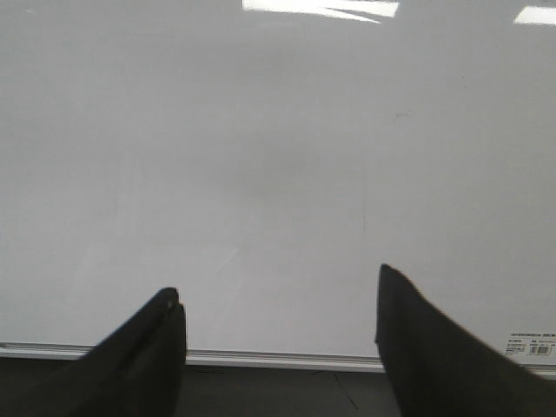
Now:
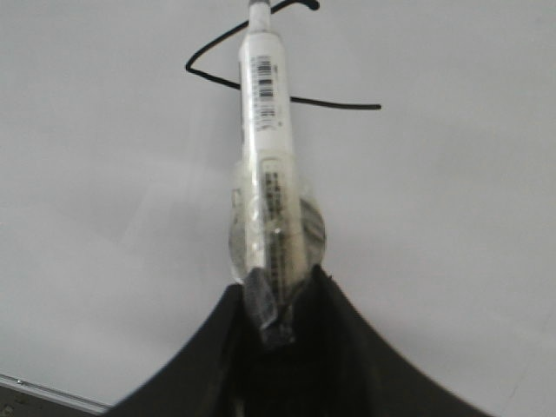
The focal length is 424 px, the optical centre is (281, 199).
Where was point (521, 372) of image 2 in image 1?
[363, 205]
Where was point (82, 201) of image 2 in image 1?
[59, 138]
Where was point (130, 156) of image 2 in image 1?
[92, 96]
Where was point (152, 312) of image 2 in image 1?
[114, 227]
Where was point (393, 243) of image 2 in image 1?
[264, 125]
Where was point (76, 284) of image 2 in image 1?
[53, 216]
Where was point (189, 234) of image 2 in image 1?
[136, 148]
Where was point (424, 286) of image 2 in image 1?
[290, 152]
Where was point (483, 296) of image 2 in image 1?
[324, 151]
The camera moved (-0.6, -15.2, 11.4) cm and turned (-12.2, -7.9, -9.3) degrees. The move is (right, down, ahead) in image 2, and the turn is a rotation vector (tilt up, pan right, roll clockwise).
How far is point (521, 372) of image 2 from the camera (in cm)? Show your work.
In image 1: (363, 205)
Lens distortion: small
Corrected for the turn = (363, 205) rotated by (12.2, 7.9, 9.3) degrees = (433, 131)
Parallax in y = 131 - 372 = -241 px
Pixels from centre = 131 - 199 = -68 px
Depth = (focal length * move down - pixels from centre * move ahead) / parallax = (424 * (-15.2) - (-68) * 11.4) / (-241) = (-6444.8 - (-775.2)) / (-241) = -5669.6 / (-241) = 23.5 cm
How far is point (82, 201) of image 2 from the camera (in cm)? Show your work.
In image 1: (59, 138)
Lens distortion: small
Corrected for the turn = (59, 138) rotated by (12.2, 7.9, 9.3) degrees = (137, 17)
Parallax in y = 17 - 201 = -184 px
Pixels from centre = 17 - 199 = -182 px
Depth = (focal length * move down - pixels from centre * move ahead) / parallax = (424 * (-15.2) - (-182) * 11.4) / (-184) = (-6444.8 - (-2074.8)) / (-184) = -4370 / (-184) = 23.8 cm
